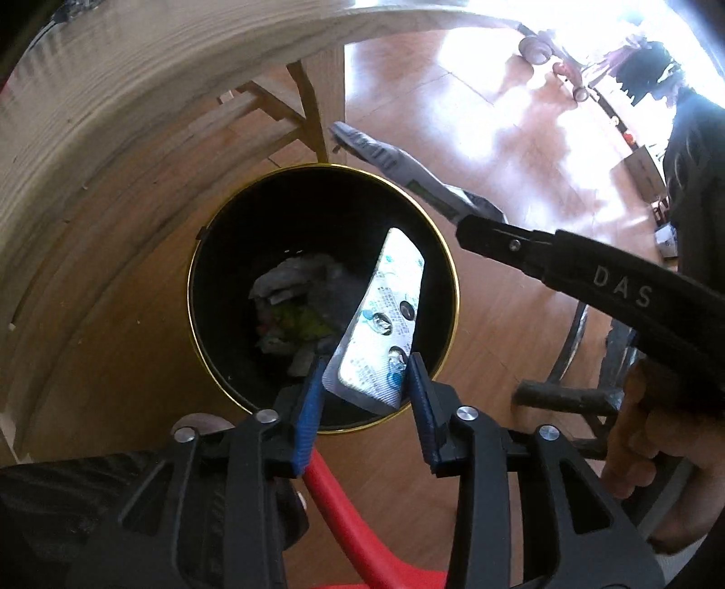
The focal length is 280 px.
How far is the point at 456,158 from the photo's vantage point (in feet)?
2.238

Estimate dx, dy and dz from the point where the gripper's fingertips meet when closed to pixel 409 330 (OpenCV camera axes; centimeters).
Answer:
(2.3, -1.7, 0.3)

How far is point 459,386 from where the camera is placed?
1.798ft

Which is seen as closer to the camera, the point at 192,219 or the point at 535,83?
the point at 192,219

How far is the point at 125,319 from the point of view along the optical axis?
397mm

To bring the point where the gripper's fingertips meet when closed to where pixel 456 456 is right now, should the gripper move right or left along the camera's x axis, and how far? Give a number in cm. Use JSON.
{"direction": "right", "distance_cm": 2.6}

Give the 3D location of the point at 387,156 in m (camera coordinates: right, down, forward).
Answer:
(0.012, -0.066, 0.123)

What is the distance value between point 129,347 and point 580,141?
6.819ft

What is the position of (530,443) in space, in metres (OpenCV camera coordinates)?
(0.049, 0.044, 0.062)

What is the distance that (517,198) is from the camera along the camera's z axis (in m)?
0.722

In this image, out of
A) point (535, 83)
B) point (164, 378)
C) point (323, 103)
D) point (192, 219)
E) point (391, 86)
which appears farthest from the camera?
point (535, 83)

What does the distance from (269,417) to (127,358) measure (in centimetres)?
53.7

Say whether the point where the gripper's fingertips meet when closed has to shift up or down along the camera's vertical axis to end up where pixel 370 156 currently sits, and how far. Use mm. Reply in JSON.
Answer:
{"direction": "up", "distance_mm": 100}

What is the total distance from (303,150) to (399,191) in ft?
1.232

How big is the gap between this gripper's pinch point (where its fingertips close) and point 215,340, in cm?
16.9

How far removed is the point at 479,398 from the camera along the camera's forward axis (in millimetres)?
555

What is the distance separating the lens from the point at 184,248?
46.3 centimetres

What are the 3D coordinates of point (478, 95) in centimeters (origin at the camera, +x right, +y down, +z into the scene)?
(45.3, -77.8, 82.0)

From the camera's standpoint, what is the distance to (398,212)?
0.898 feet

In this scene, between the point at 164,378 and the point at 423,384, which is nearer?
the point at 423,384

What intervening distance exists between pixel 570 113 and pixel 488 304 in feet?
5.557

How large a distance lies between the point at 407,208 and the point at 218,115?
304mm

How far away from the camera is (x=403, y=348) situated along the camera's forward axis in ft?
0.411

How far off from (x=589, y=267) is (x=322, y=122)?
0.858ft

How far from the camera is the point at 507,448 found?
2.53 inches

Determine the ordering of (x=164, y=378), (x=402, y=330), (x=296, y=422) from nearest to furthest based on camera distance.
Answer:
(x=296, y=422)
(x=402, y=330)
(x=164, y=378)

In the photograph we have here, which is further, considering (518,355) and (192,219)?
(518,355)
